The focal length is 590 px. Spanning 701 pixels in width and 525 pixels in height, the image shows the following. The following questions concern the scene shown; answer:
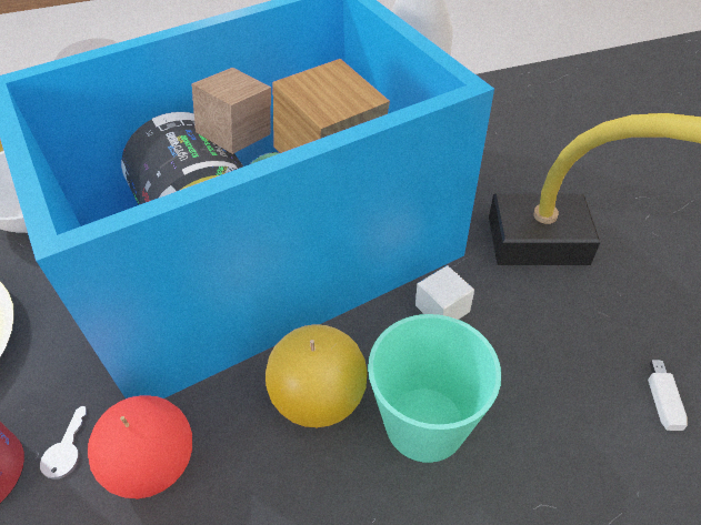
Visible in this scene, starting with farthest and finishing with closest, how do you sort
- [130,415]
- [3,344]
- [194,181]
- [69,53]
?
[69,53] > [3,344] > [194,181] > [130,415]

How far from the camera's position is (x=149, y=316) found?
0.38 m

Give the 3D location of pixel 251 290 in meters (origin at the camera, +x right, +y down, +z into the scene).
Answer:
(-0.069, 0.019, 0.411)

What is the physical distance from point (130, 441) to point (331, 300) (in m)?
0.18

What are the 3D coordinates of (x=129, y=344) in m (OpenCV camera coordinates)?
(-0.144, 0.053, 0.385)

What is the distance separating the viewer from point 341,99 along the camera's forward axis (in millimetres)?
406

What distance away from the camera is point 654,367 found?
1.440 feet

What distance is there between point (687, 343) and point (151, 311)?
1.313ft

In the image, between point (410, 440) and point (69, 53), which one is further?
point (69, 53)

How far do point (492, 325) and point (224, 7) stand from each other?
225.8 cm

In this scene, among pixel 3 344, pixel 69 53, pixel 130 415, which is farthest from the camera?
pixel 69 53

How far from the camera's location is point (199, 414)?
1.422ft

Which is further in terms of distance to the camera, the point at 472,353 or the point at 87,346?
the point at 87,346

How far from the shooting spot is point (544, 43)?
2122 millimetres

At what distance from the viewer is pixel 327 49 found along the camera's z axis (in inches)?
21.13

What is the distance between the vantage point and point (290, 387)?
38.4cm

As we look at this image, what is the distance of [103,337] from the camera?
36.9 cm

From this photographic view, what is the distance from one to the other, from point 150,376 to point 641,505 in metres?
0.34

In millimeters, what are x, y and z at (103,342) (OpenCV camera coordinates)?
(-155, 50, 372)

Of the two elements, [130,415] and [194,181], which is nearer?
[130,415]

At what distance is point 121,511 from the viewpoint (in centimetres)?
39.0

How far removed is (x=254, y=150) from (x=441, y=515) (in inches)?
14.32

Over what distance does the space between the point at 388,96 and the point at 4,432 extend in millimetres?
383
